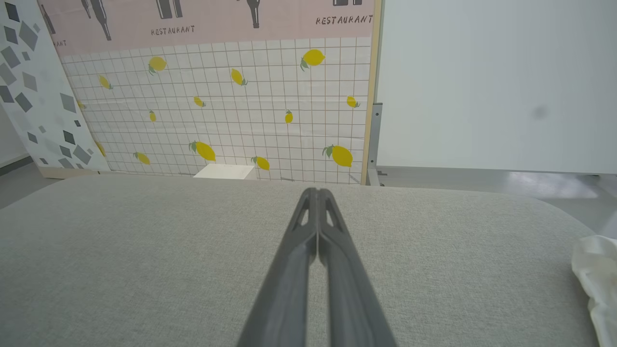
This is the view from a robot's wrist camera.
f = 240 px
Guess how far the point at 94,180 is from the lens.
About 489 mm

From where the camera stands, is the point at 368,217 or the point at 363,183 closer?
The point at 368,217

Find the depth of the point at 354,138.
About 838 mm

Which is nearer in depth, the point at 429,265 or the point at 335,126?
The point at 429,265

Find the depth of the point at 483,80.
About 834 mm

